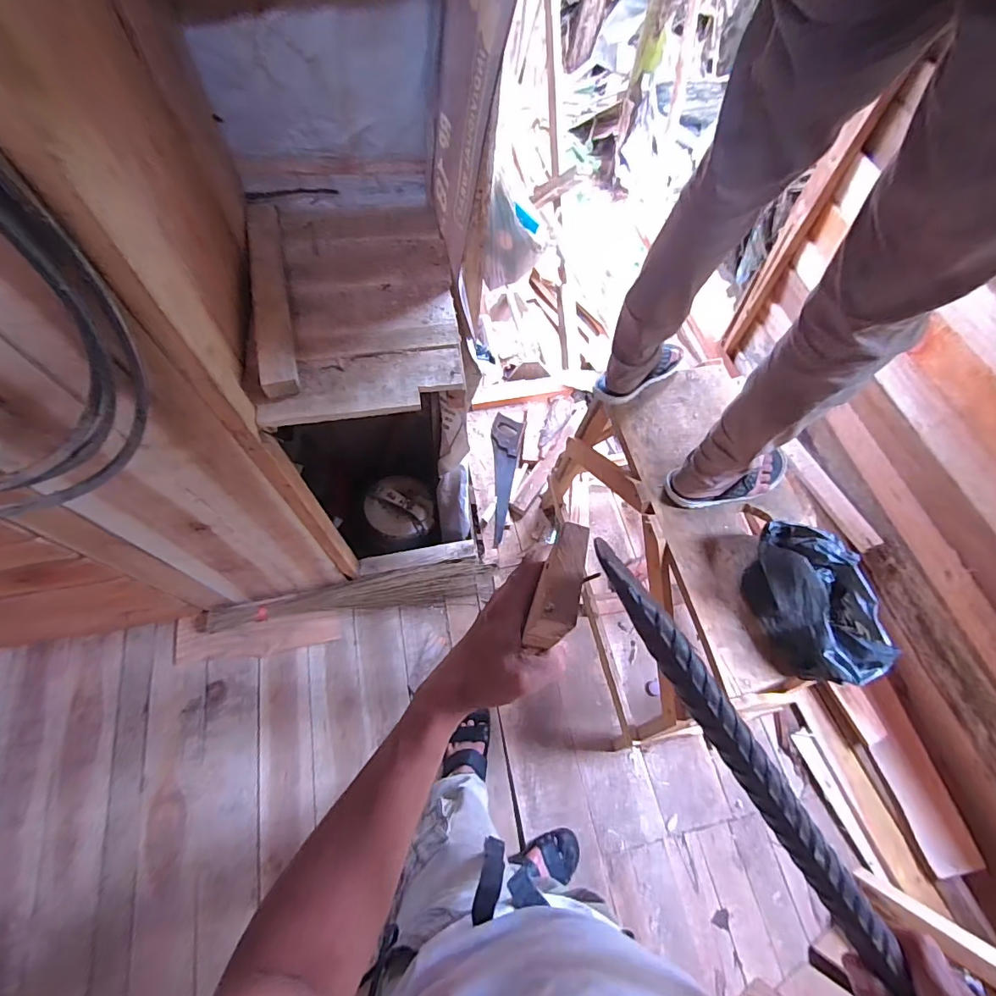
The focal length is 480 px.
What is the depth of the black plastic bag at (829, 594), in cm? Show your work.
Endpoints: (776, 521), (850, 685)
True size ≈ 29.1 cm
Size in the image = √((850 − 776)² + (685 − 521)²) = 180 px
Depth = focal length × true size ÷ size in the image = 480 × 29.1 ÷ 180 = 77.6 cm
